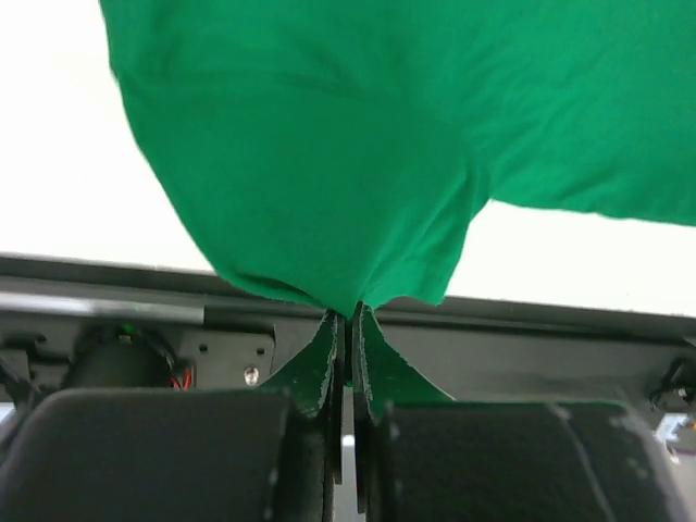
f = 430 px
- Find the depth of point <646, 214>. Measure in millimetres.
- Looks like 318 mm.
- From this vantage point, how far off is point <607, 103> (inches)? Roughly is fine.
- Close to 11 in.
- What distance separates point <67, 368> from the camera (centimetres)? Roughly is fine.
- That's 28 cm.
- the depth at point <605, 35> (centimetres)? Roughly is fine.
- Somewhere near 24 cm.
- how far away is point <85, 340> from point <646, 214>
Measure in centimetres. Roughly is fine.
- Estimated: 41 cm.
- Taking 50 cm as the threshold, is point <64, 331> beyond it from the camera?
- No
